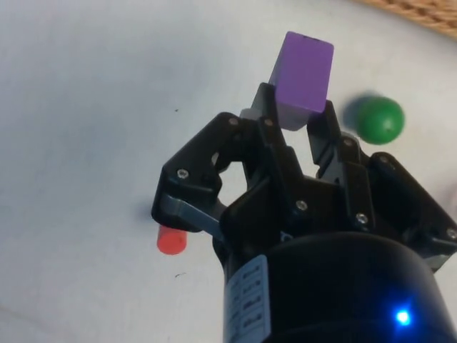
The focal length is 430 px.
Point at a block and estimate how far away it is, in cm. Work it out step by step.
Location: (303, 74)
Opposite edges: (286, 129), (313, 38)
Size in pixels = sqrt((313 - 286)^2 + (129 - 38)^2) = 95 px
Physical size: about 4.7 cm
Depth = focal length * physical size / size in pixels = 430 * 4.7 / 95 = 21.3 cm
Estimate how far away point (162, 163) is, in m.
0.43
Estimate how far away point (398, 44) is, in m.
0.37
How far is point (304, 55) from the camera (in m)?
0.22
